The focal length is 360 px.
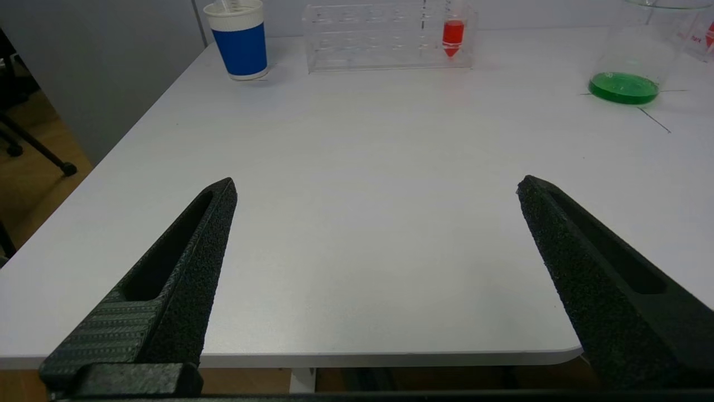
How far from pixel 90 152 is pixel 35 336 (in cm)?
95.3

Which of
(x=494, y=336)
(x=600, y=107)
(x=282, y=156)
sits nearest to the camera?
(x=494, y=336)

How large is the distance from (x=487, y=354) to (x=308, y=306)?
11.5 cm

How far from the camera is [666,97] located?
42.9 centimetres

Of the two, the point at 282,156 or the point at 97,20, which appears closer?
the point at 282,156

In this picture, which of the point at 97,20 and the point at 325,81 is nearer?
the point at 325,81

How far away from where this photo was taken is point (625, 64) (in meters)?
0.404

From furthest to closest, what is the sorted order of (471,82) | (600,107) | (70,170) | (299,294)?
(70,170), (471,82), (600,107), (299,294)

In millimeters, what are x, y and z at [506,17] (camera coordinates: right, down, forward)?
(275, -325, 642)

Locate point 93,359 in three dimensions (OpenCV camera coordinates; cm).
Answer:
(-4.6, 2.8, 6.3)

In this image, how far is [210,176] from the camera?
352 millimetres

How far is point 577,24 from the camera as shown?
0.651 m

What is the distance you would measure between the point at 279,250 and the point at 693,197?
0.343 meters

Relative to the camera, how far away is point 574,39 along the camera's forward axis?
601mm

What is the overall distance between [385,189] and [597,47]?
495 millimetres

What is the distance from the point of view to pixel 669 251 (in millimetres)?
258

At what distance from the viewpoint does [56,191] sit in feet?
5.860

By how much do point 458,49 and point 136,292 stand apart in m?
0.535

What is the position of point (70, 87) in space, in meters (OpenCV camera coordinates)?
(-0.674, -0.264, 0.848)

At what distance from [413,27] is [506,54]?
0.156 meters

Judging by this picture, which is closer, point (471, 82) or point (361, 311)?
point (361, 311)

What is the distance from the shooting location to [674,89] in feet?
1.456

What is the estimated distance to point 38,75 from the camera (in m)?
0.831
